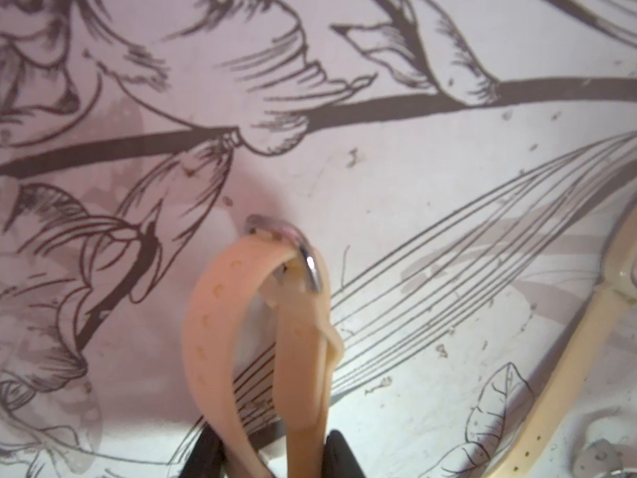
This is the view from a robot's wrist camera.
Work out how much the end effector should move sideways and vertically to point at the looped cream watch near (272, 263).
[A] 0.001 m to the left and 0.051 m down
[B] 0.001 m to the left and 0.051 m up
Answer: B
